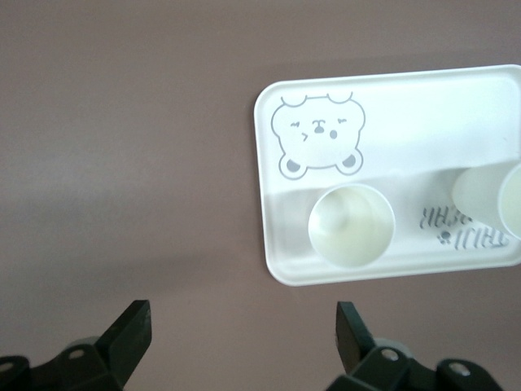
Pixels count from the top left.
Before approaching the tray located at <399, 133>, the arm must first move 16.1 cm to the right and 11.8 cm up.
Before approaching the cup located at <352, 223>, the arm must first move 11.1 cm to the right and 1.7 cm up.
Looking down the gripper's axis, the fingertips are behind the cup located at <352, 223> by 19.5 cm.
The remaining forward travel before the fingers are even with the tray is 19.5 cm.
